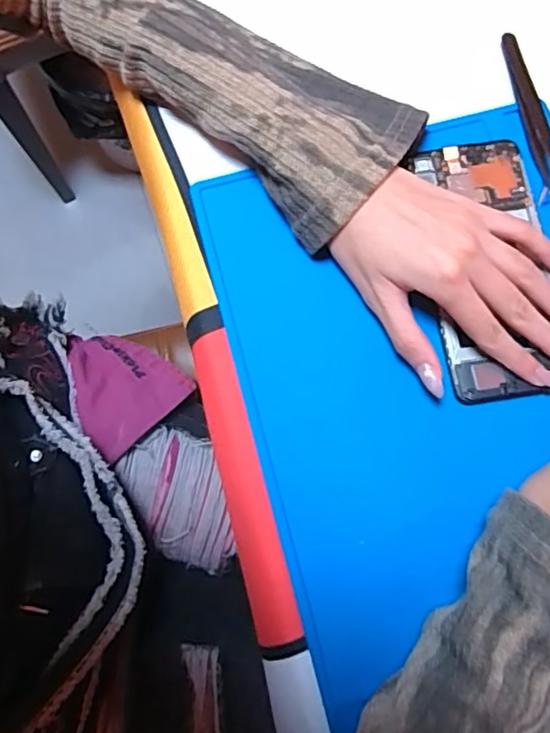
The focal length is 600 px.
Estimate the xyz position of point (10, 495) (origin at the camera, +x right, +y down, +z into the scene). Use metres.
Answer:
(-0.174, 0.081, 0.393)

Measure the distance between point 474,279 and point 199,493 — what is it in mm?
293

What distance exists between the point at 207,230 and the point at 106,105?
708 millimetres

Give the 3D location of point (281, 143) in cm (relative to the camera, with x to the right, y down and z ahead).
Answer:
(0.3, -12.1, 30.9)

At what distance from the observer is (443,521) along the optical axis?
31.9cm

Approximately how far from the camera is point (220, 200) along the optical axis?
35.5cm

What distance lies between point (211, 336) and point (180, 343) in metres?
0.337

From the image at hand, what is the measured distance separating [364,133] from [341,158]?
0.026 meters

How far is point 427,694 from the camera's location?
0.263 metres

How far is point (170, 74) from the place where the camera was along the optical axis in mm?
323

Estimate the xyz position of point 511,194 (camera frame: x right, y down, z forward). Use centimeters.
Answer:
(13.7, -10.4, 34.5)

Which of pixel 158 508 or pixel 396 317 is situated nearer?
pixel 396 317

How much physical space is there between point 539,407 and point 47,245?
106.6 cm

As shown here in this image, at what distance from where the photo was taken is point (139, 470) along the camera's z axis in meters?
0.487

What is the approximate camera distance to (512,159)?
1.144 feet

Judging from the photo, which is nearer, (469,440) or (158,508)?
(469,440)

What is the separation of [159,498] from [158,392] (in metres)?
0.086

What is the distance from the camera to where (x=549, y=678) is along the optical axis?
25.9 centimetres

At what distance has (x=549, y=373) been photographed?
1.053 ft

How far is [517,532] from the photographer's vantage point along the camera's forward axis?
0.262 meters
